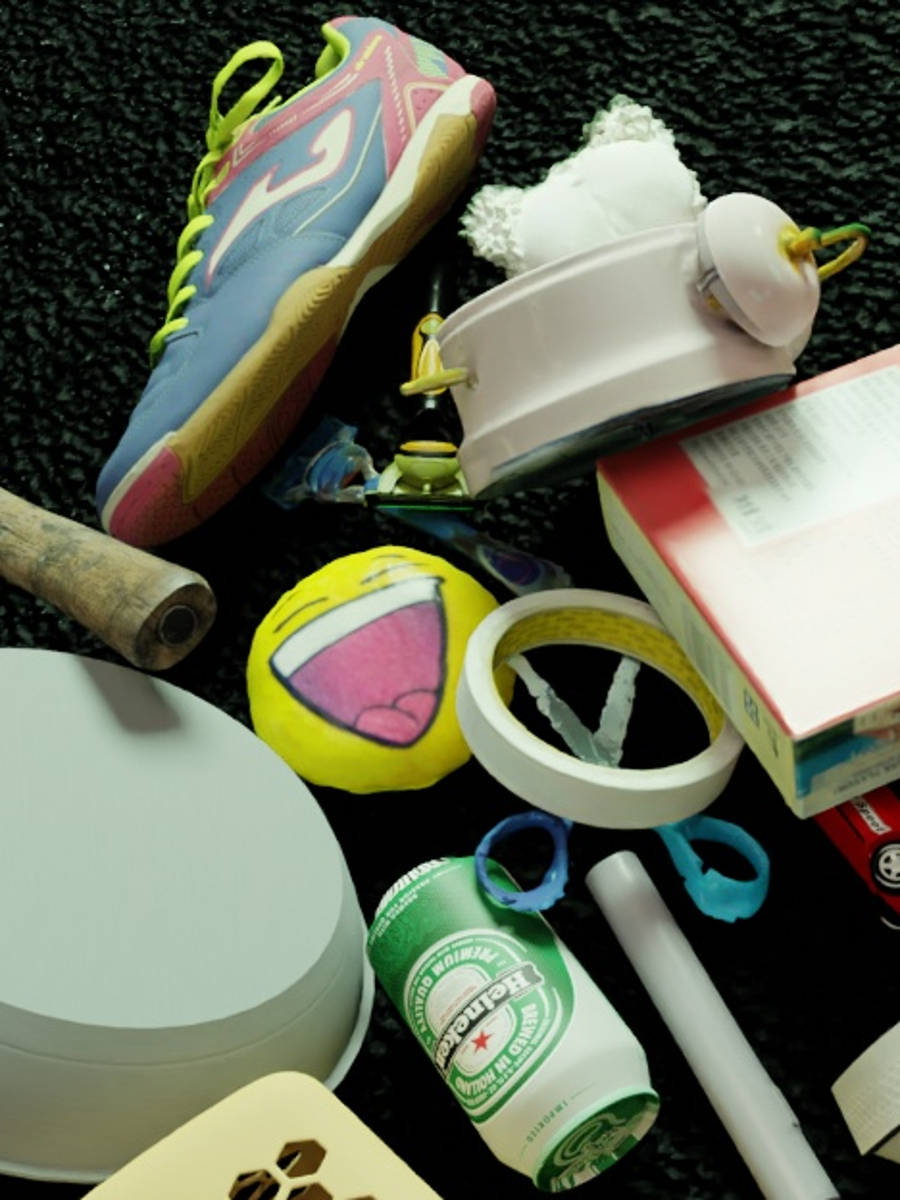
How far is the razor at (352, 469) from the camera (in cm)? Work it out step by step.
Edges: (274, 472), (572, 581)
Actual size parallel to the image plane ≈ 11.7 cm
Size in the image = √((572 - 274)² + (581 - 472)²) = 317 px
Focal length ≈ 1760 px
Depth = focal length · actual size / size in the image = 1760 · 11.7 / 317 = 65.0 cm
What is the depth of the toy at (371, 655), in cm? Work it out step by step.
Edges: (245, 671), (461, 669)
Actual size parallel to the image plane ≈ 7.4 cm
Size in the image = √((461 - 245)² + (671 - 669)²) = 216 px
Depth = focal length · actual size / size in the image = 1760 · 7.4 / 216 = 60.3 cm
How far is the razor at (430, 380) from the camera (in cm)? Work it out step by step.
Edges: (443, 256), (464, 507)
Actual size parallel to the image plane ≈ 9.6 cm
Size in the image = √((464 - 443)² + (507 - 256)²) = 252 px
Depth = focal length · actual size / size in the image = 1760 · 9.6 / 252 = 67.0 cm
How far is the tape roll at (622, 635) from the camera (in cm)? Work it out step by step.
Edges: (460, 729), (736, 729)
Actual size parallel to the image plane ≈ 8.9 cm
Size in the image = 736 - 460 = 276 px
Depth = focal length · actual size / size in the image = 1760 · 8.9 / 276 = 56.8 cm
